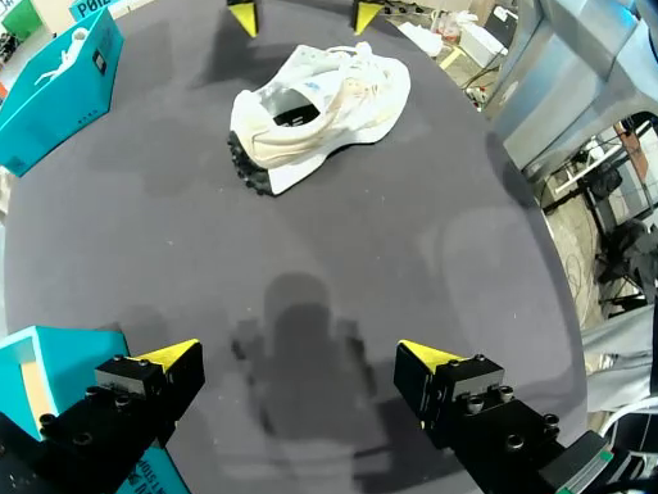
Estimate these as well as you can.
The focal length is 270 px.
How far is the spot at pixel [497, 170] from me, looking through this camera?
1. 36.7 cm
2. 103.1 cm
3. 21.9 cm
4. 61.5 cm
1
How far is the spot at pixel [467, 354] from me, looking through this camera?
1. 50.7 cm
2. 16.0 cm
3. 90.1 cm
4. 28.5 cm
4
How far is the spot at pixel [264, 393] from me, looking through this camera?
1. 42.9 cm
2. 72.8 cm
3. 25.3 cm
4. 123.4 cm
3
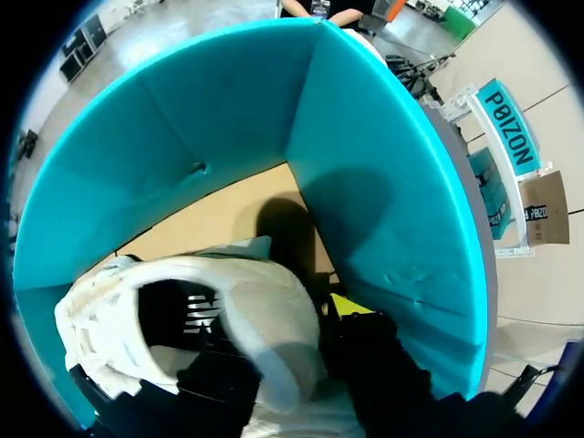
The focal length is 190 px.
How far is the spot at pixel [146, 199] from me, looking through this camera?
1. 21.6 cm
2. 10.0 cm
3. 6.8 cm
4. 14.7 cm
2
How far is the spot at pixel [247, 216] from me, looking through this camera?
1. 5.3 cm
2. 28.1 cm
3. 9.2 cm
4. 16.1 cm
4
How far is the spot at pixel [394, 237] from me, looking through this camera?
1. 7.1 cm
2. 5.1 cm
1
